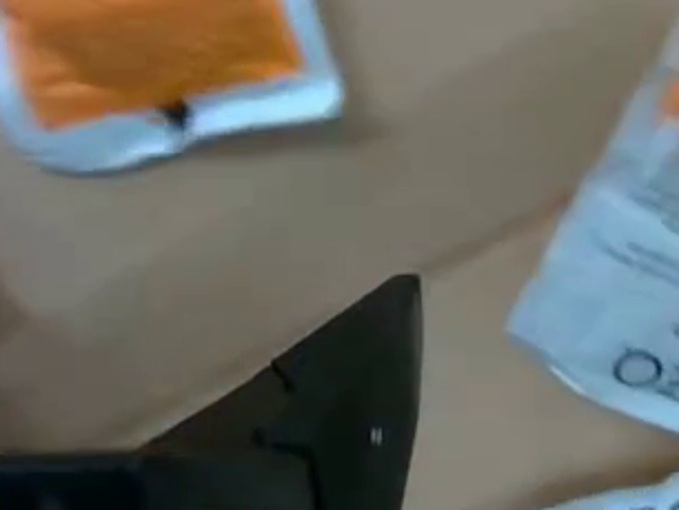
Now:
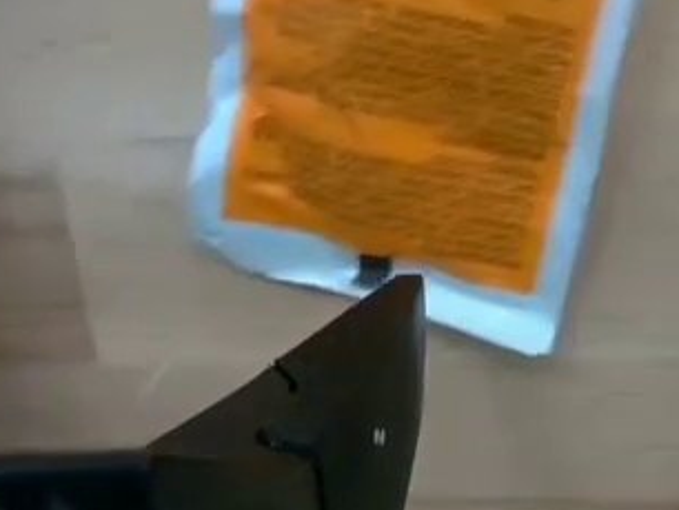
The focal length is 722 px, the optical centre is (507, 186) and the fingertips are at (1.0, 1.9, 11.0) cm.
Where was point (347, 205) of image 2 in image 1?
[127, 68]
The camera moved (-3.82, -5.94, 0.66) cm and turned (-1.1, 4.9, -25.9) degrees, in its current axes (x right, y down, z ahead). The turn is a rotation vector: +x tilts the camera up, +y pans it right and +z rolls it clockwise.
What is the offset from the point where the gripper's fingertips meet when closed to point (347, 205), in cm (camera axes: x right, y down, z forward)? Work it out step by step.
Same point in image 1: (127, 68)
Lens distortion: small
Without the rotation = (127, 68) rotated by (1.1, -4.9, 25.9) degrees = (144, -128)
Disparity in y = -128 - 205 = -333 px
Pixels from centre = -128 - 186 = -314 px
Depth = (focal length · move down - pixels from centre · move ahead) / disparity = (722 · (-5.94) - (-314) · 0.66) / (-333) = (-4288.68 - (-207.24)) / (-333) = -4081.44 / (-333) = 12.3 cm
Right of the camera = (x - centre x) · depth / focal length = (347 - 507) · 12.3 / 722 = -2.7 cm
Down from the camera = (y - centre y) · depth / focal length = (205 - 186) · 12.3 / 722 = 0.3 cm
From the fingertips = (right, down, depth) - fingertips = (-2.7, 0.3, 12.3) - (1.0, 1.9, 11.0) = (-3.7, -1.6, 1.3) cm
Would the fingertips close on that exact spot? no
